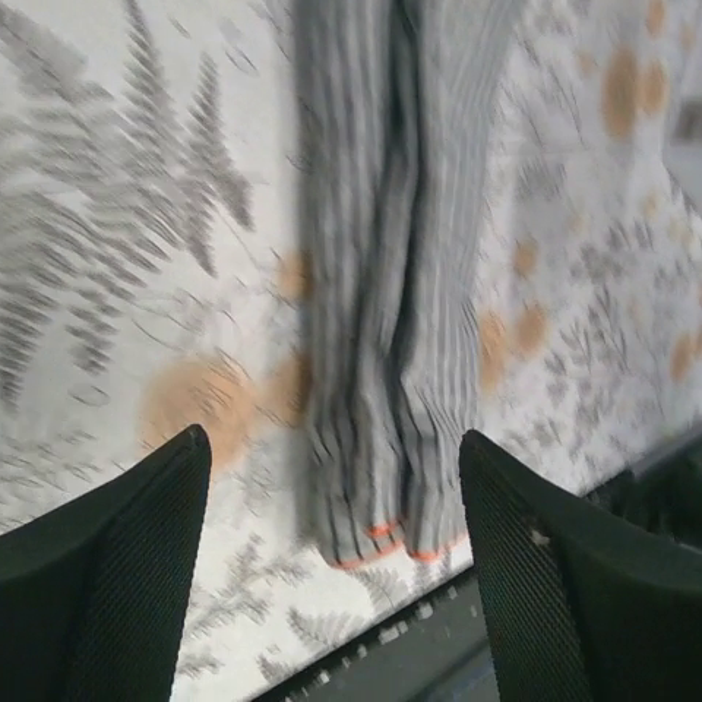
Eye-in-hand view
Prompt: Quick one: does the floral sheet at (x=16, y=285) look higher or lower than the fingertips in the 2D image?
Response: higher

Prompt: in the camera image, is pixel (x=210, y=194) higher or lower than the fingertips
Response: higher

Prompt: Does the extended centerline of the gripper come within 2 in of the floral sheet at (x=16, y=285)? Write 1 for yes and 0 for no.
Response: 0

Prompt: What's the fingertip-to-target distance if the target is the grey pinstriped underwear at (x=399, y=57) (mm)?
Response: 134 mm

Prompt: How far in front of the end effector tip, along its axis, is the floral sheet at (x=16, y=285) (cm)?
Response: 3.1 cm

